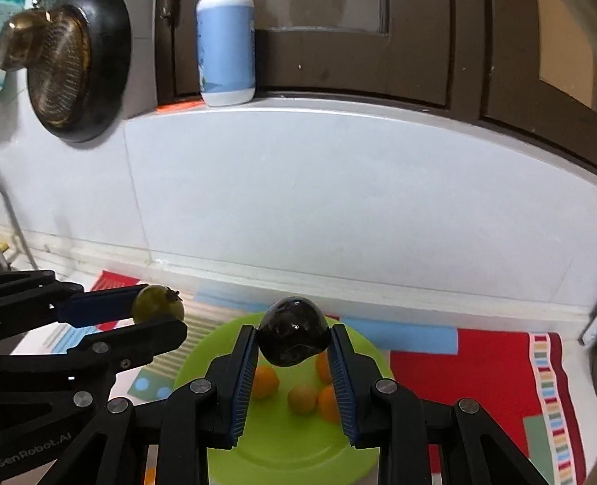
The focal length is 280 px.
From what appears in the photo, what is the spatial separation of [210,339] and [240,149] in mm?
203

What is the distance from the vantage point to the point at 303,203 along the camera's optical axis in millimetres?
285

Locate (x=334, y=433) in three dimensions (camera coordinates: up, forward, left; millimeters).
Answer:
(-173, 214, -34)

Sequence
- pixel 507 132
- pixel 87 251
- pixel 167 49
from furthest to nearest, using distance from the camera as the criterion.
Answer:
pixel 87 251
pixel 167 49
pixel 507 132

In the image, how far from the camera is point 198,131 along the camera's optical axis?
262 millimetres

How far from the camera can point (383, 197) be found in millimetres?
266

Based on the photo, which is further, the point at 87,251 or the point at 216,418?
the point at 87,251

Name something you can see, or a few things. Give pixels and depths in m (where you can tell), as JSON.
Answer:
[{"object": "patchwork mat", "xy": [471, 368], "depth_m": 0.267}, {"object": "green fruit", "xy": [155, 301], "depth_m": 0.146}, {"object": "sink tap", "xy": [17, 221]}, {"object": "plate", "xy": [284, 456], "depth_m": 0.194}, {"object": "soap bottle", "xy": [226, 47], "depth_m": 0.220}]

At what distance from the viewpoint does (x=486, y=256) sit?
27.2 centimetres

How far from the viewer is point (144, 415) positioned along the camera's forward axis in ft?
0.195

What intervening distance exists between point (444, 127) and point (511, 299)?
24.3 centimetres

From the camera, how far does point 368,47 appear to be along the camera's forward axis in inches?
9.71

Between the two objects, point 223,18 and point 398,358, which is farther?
point 398,358

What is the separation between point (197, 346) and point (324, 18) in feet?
1.288

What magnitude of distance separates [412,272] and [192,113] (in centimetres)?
29.4

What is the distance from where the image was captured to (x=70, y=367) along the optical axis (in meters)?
0.067

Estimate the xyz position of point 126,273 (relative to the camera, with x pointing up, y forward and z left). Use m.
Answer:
(-0.045, 0.373, 0.261)

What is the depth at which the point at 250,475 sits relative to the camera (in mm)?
169
